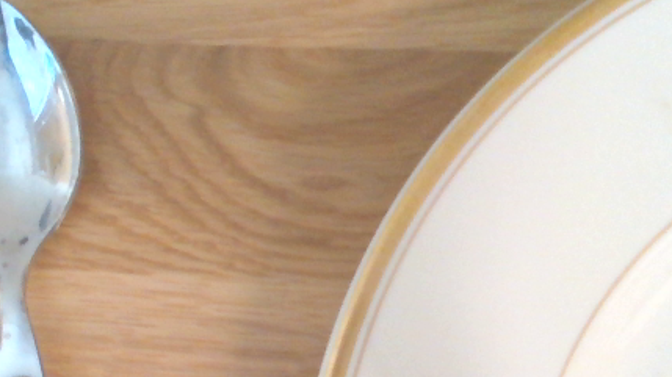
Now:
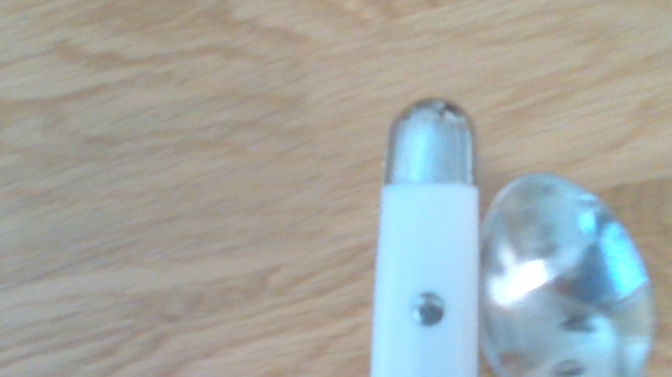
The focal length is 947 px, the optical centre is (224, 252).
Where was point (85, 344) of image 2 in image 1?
out of view
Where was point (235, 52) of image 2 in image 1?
out of view
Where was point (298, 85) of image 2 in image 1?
out of view
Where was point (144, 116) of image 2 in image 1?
out of view
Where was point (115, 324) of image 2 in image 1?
out of view
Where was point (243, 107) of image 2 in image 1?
out of view
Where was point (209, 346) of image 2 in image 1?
out of view
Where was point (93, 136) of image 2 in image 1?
out of view
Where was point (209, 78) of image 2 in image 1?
out of view
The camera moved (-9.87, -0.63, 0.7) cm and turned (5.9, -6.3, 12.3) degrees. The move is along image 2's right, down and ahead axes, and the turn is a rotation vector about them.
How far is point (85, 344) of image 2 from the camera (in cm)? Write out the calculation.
In image 1: out of view, so can't triangulate
Depth ≈ 22.3 cm
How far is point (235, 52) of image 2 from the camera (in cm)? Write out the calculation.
In image 1: out of view, so can't triangulate
Depth ≈ 22.8 cm
